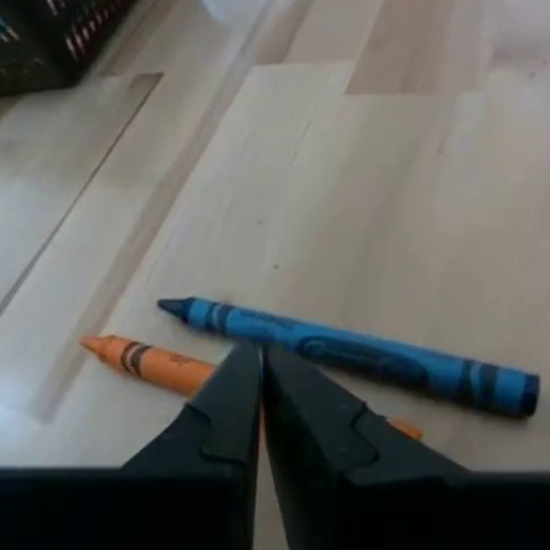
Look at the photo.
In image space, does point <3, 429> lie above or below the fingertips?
Below
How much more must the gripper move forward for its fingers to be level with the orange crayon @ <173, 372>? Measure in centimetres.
1.2 cm
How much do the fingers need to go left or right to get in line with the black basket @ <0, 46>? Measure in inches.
4.3 in left
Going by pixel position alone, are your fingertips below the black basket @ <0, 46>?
Yes
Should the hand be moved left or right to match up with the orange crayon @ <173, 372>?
Left
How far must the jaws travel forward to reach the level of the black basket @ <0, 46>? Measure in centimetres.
15.3 cm
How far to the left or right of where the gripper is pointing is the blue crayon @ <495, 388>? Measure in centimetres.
4.4 cm right
